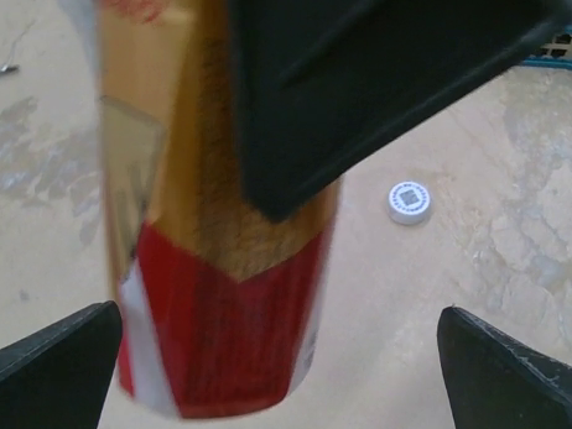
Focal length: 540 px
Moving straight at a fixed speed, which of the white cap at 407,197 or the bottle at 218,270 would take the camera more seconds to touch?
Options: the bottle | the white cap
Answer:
the white cap
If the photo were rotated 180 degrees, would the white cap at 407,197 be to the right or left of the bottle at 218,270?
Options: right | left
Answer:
left
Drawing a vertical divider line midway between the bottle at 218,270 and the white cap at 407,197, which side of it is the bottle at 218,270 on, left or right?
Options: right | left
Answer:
left
